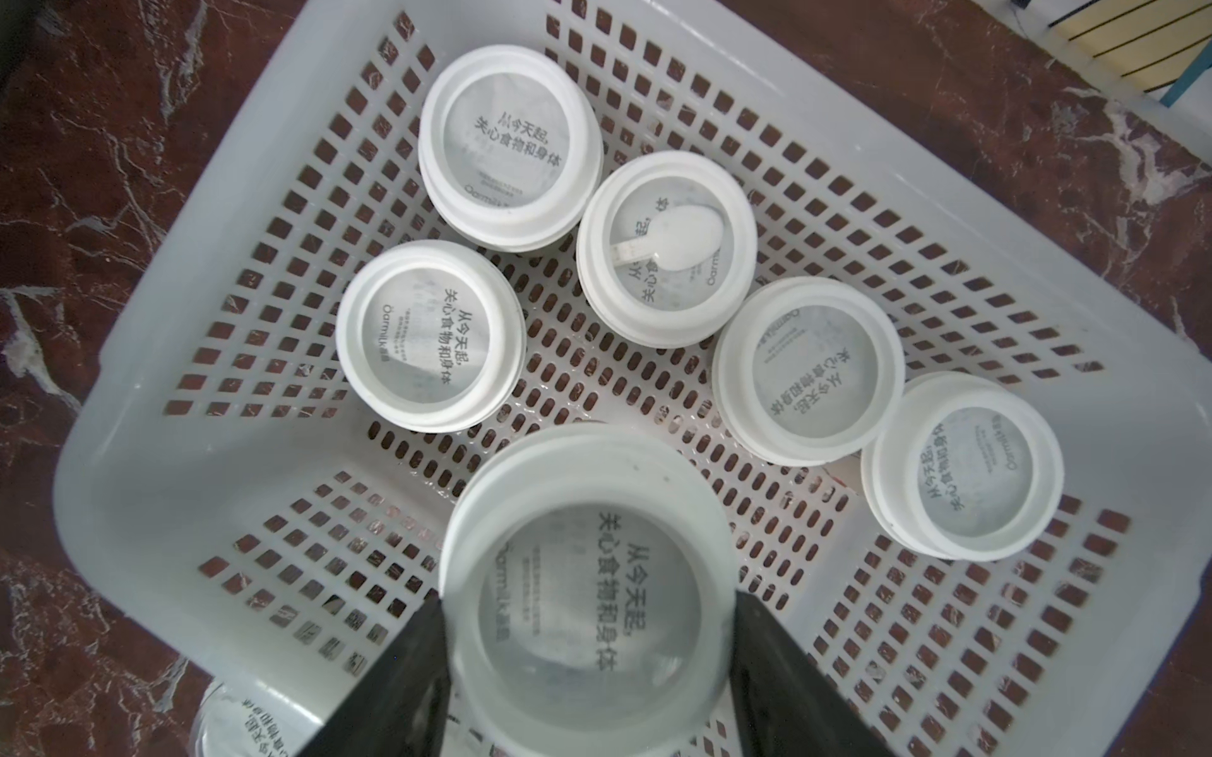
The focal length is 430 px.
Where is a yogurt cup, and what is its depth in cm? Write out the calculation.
Position in the image: (431, 327)
Opposite edges: (336, 336), (524, 336)
Size in the image = 524 - 336 = 188 px
Real size ≈ 7.0 cm
Depth = focal length × real size / size in the image = 430 × 7.0 / 188 = 16.0 cm
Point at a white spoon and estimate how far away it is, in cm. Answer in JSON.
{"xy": [683, 238], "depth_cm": 16.7}
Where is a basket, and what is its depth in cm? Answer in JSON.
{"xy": [250, 511], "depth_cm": 17.9}
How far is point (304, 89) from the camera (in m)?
0.140
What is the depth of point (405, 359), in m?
0.169
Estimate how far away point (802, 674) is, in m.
0.069
